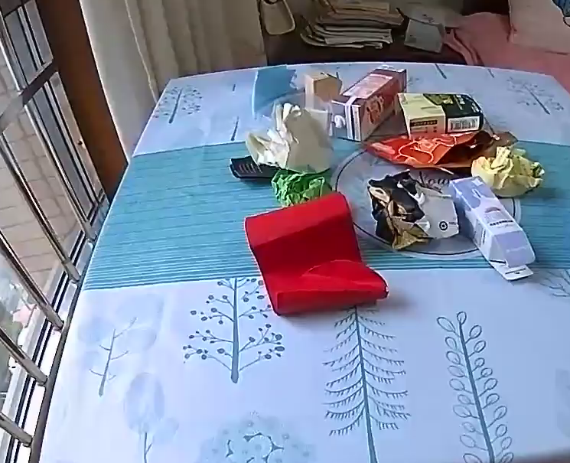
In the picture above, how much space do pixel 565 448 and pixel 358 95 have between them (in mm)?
440

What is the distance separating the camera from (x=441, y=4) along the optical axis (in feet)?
4.758

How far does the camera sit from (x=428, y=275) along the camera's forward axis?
403 millimetres

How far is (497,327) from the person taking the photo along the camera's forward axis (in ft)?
1.169

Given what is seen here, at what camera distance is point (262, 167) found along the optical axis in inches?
19.91

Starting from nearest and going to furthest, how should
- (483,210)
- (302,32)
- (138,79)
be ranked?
(483,210), (138,79), (302,32)

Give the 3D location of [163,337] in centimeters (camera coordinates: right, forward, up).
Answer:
(-10.5, 38.6, -8.6)

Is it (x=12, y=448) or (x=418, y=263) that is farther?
(x=12, y=448)

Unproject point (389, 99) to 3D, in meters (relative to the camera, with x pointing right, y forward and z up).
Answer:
(0.128, 0.584, 0.174)

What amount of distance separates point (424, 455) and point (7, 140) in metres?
0.770

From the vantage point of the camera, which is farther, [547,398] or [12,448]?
[12,448]

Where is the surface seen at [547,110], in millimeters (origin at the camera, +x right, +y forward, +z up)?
(383, 627, 208)

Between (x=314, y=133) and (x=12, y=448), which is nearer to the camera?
(x=314, y=133)

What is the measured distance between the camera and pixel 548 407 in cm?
29.8

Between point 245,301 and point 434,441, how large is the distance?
0.196 meters

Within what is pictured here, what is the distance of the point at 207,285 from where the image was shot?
1.386 ft

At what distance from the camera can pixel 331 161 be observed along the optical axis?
1.692ft

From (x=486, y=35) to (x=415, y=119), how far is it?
0.915 meters

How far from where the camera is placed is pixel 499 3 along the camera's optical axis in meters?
1.284

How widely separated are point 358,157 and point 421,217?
0.166 m

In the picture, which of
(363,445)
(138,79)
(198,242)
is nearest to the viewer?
(363,445)

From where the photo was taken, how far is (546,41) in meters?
1.137

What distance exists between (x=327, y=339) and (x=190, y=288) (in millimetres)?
138
